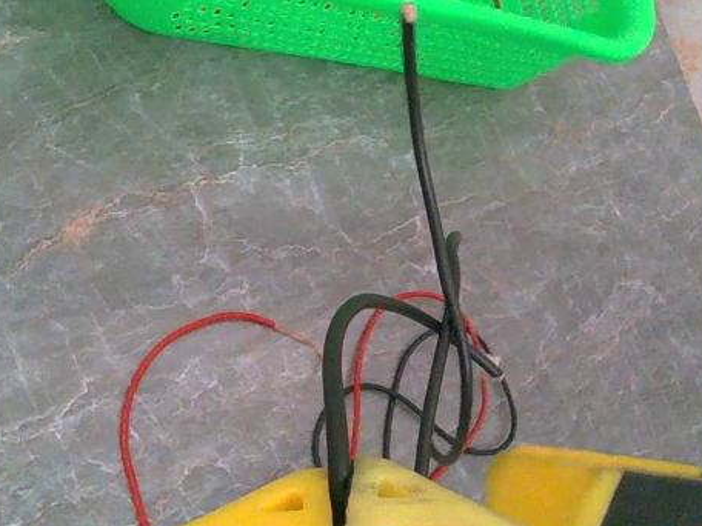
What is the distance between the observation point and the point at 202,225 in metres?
0.313

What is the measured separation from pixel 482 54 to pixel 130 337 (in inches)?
10.57

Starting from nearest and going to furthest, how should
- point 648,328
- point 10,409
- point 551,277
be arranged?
1. point 10,409
2. point 551,277
3. point 648,328

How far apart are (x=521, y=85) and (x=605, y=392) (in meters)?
0.238

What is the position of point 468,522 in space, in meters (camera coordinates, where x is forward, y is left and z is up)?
(0.071, -0.014, -0.031)

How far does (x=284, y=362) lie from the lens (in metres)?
0.308

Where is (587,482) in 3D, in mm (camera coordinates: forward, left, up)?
(139, -54, -50)

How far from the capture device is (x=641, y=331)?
44.3cm

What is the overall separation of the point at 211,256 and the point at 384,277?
10.2 cm

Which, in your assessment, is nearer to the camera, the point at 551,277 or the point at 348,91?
the point at 348,91

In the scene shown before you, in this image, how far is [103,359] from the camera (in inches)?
10.60

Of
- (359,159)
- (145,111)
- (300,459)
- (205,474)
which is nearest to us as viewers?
(205,474)

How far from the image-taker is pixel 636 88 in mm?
548

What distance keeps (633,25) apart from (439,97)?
0.131 m

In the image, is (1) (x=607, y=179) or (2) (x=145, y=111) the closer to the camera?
(2) (x=145, y=111)

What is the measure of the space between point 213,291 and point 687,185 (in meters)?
0.441

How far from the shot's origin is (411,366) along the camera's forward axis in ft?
1.123

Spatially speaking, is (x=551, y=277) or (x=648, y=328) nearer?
(x=551, y=277)

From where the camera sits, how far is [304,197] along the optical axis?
1.137 feet

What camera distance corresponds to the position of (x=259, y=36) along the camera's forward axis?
0.338 m

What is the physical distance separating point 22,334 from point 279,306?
121 millimetres

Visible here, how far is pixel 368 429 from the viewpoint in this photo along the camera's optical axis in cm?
31.7

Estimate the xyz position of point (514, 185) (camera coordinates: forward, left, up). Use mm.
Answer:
(432, -116, 55)
